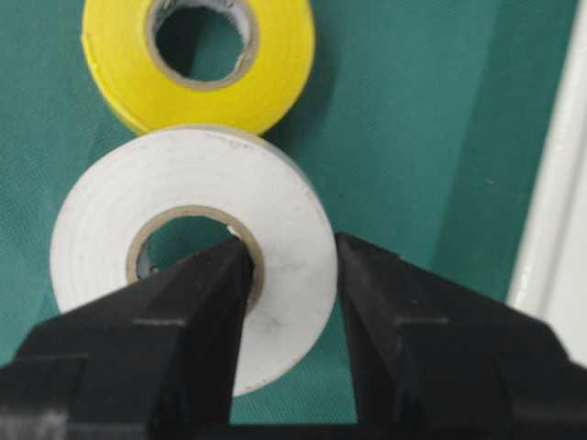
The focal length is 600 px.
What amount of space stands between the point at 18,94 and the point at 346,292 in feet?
0.439

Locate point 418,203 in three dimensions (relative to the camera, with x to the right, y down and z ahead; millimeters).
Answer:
(49, -9, 228)

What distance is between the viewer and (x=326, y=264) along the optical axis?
0.500ft

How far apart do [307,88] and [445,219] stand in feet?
0.238

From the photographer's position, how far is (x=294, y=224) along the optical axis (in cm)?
15.1

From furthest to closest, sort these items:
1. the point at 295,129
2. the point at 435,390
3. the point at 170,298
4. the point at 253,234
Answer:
the point at 295,129 → the point at 253,234 → the point at 170,298 → the point at 435,390

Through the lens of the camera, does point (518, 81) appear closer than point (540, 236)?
No

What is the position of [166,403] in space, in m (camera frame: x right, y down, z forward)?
(-0.017, 0.025, 0.085)

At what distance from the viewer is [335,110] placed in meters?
0.222

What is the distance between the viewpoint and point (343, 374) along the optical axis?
0.725ft

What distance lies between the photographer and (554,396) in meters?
0.078

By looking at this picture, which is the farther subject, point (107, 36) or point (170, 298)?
point (107, 36)

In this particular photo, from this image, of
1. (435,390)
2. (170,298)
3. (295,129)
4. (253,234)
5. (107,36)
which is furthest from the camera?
(295,129)

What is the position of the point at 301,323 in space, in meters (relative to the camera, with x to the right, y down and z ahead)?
(0.003, 0.025, 0.156)

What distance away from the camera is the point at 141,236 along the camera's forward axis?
0.148m

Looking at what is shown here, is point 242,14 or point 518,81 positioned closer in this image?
point 242,14

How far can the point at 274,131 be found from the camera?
218mm

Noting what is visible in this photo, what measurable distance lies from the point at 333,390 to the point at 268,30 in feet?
0.425

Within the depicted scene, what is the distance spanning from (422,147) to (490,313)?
0.146 meters

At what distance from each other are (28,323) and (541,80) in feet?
0.697

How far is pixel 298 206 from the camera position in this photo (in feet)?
0.493

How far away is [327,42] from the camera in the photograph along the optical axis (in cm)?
22.2
